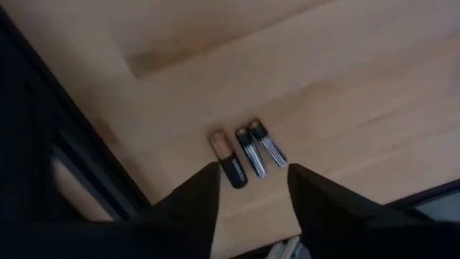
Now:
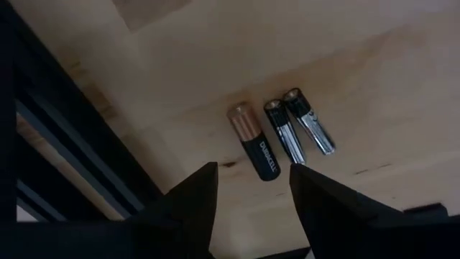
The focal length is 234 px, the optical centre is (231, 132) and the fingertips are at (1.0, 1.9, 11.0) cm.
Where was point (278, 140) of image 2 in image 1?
[246, 157]
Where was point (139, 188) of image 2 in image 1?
[134, 199]
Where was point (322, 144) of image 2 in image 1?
[277, 159]
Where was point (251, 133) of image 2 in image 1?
[225, 153]
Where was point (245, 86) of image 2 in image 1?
[221, 118]
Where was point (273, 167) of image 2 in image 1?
[242, 177]
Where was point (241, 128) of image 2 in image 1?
[218, 149]
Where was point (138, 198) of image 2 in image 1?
[133, 207]
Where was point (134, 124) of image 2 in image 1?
[132, 148]
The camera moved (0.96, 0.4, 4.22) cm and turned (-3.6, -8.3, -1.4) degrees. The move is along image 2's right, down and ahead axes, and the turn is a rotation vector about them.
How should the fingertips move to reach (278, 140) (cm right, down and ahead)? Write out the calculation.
Match in image 1: (246, 157)
Lens distortion: small
Corrected for the turn = (246, 157) rotated by (3.6, 8.3, 1.4) degrees = (280, 143)
Disparity in y = 143 - 140 = 3 px, too small to triangulate
Depth by eye: about 13.9 cm
Right of the camera = (x - centre x) * depth / focal length = (278 - 231) * 13.9 / 234 = 2.8 cm
Down from the camera = (y - centre y) * depth / focal length = (140 - 132) * 13.9 / 234 = 0.5 cm
Offset = (right, down, depth) - fingertips = (2.8, 0.5, 13.9) - (1.0, 1.9, 11.0) = (1.8, -1.4, 2.9) cm
Would closing now pinch that exact spot? no
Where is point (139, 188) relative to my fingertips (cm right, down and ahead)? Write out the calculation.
Match in image 1: (134, 199)
Lens distortion: small
Corrected for the turn = (134, 199) rotated by (3.6, 8.3, 1.4) degrees = (172, 179)
Disparity in x = 172 - 139 = 33 px
Pixels from centre = 172 - 231 = -59 px
Depth = (focal length * move right - pixels from centre * move ahead) / disparity = (234 * 0.96 - (-59) * 4.22) / 33 = (224.64 - (-248.98)) / 33 = 473.62 / 33 = 14.4 cm
Right of the camera = (x - centre x) * depth / focal length = (139 - 231) * 14.4 / 234 = -5.7 cm
Down from the camera = (y - centre y) * depth / focal length = (188 - 132) * 14.4 / 234 = 3.4 cm
Offset = (right, down, depth) - fingertips = (-5.7, 3.4, 14.4) - (1.0, 1.9, 11.0) = (-6.7, 1.5, 3.4) cm
Would closing now pinch that exact spot? no
